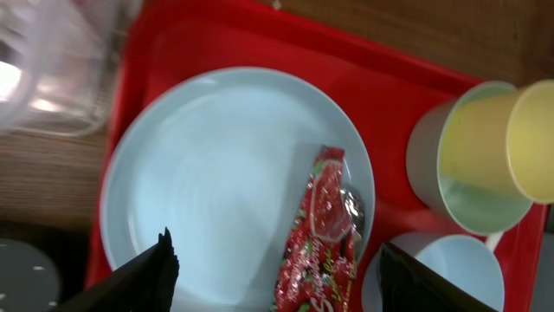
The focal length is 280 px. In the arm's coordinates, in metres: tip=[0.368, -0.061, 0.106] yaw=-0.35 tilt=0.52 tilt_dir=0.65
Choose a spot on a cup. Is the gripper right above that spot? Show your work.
Cup: pixel (497, 154)
Where the gripper would land: (229, 198)
Error right in the image: about 0.152 m
Error up in the image: about 0.034 m
Image right, in the arm's axes = (cos(yaw), sin(yaw)) = (cos(-0.35), sin(-0.35)) = (0.939, -0.343)
Image up, in the arm's axes = (-sin(yaw), cos(yaw)) = (0.343, 0.939)
Move = error right * image right + error up * image up = 0.152 * (0.939, -0.343) + 0.034 * (0.343, 0.939) = (0.154, -0.020) m
Target = tip + move = (0.368, -0.061) + (0.154, -0.020) = (0.522, -0.081) m
Distance to move = sqrt(0.154^2 + (-0.020)^2) = 0.155 m
Lined up (within 0.02 m)? 0.155 >= 0.02, so no
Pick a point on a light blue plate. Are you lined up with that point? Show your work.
Light blue plate: pixel (218, 148)
Where the gripper would land: (229, 198)
Error right in the image: about -0.008 m
Error up in the image: about 0.036 m
Image right, in the arm's axes = (cos(yaw), sin(yaw)) = (cos(-0.35), sin(-0.35)) = (0.939, -0.343)
Image up, in the arm's axes = (-sin(yaw), cos(yaw)) = (0.343, 0.939)
Move = error right * image right + error up * image up = -0.008 * (0.939, -0.343) + 0.036 * (0.343, 0.939) = (0.005, 0.037) m
Target = tip + move = (0.368, -0.061) + (0.005, 0.037) = (0.373, -0.024) m
Distance to move = sqrt(0.005^2 + 0.037^2) = 0.037 m
Lined up (within 0.02 m)? 0.037 >= 0.02, so no
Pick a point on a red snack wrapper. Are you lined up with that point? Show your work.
Red snack wrapper: pixel (318, 267)
Where the gripper would land: (229, 198)
Error right in the image: about 0.062 m
Error up in the image: about -0.051 m
Image right, in the arm's axes = (cos(yaw), sin(yaw)) = (cos(-0.35), sin(-0.35)) = (0.939, -0.343)
Image up, in the arm's axes = (-sin(yaw), cos(yaw)) = (0.343, 0.939)
Move = error right * image right + error up * image up = 0.062 * (0.939, -0.343) + (-0.051) * (0.343, 0.939) = (0.041, -0.069) m
Target = tip + move = (0.368, -0.061) + (0.041, -0.069) = (0.409, -0.130) m
Distance to move = sqrt(0.041^2 + (-0.069)^2) = 0.080 m
Lined up (within 0.02 m)? 0.080 >= 0.02, so no
